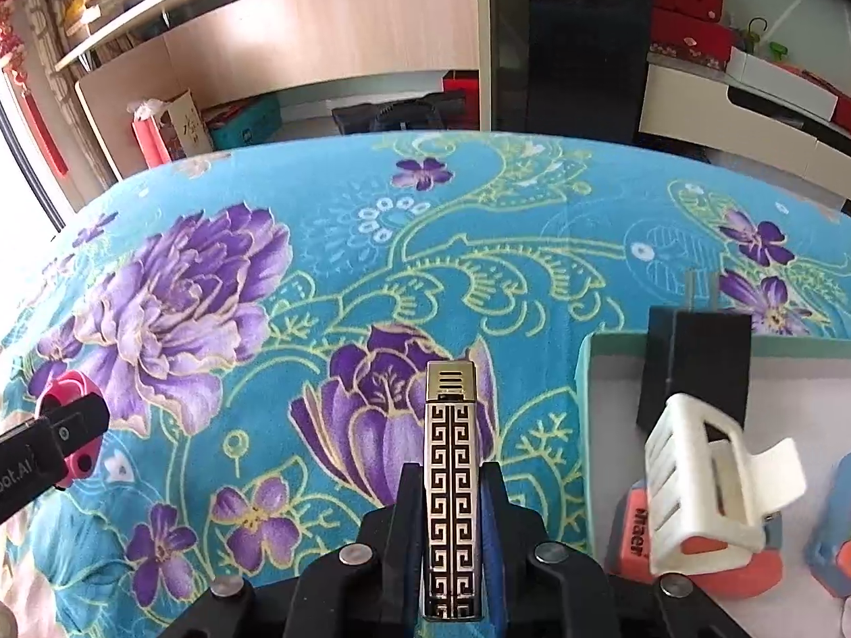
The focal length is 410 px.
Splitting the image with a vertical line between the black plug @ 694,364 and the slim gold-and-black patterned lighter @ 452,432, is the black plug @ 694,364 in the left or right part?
right

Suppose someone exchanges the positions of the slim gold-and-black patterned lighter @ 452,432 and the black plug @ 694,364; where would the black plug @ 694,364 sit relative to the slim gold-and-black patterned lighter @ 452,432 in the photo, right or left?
left

